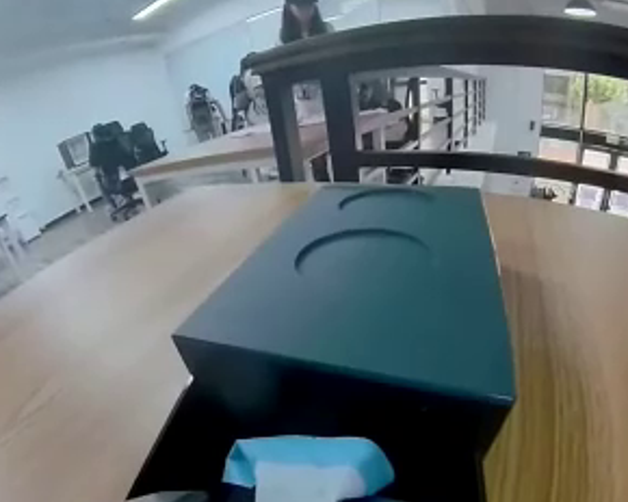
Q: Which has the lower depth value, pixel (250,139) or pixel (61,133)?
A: Pixel (250,139).
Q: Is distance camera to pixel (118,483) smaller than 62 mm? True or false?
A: False.
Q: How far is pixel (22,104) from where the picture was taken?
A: Around 4460 mm.
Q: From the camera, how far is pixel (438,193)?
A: Around 294 mm.
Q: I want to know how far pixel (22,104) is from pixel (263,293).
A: Around 7075 mm.
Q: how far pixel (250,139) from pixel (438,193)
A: Around 1348 mm.
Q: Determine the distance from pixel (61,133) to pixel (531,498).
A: Around 7169 mm.
